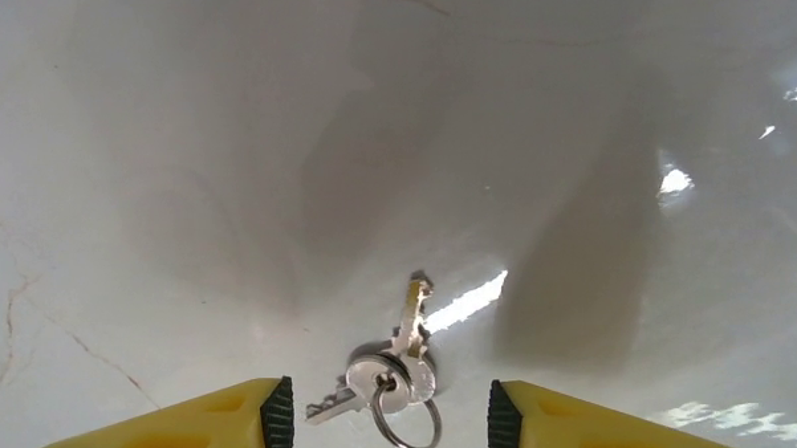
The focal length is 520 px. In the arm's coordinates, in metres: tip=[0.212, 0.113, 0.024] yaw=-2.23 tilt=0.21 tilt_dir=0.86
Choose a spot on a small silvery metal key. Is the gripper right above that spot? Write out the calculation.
Small silvery metal key: pixel (414, 305)
Where the gripper would land: (405, 357)
Gap right in the picture ≈ 0.002 m
Gap up in the picture ≈ 0.013 m
Picture right, in the arm's axes = (cos(yaw), sin(yaw)) = (cos(-2.23), sin(-2.23)) = (-0.612, -0.790)
Picture up, in the arm's axes = (-sin(yaw), cos(yaw)) = (0.790, -0.612)
Move = gap right * picture right + gap up * picture up = 0.002 * (-0.612, -0.790) + 0.013 * (0.790, -0.612) = (0.009, -0.010) m
Goal = tip + move = (0.212, 0.113) + (0.009, -0.010) = (0.221, 0.103) m
Length of the move = sqrt(0.009^2 + (-0.010)^2) = 0.013 m
Lined up (within 0.02 m)? 0.013 < 0.02, so yes
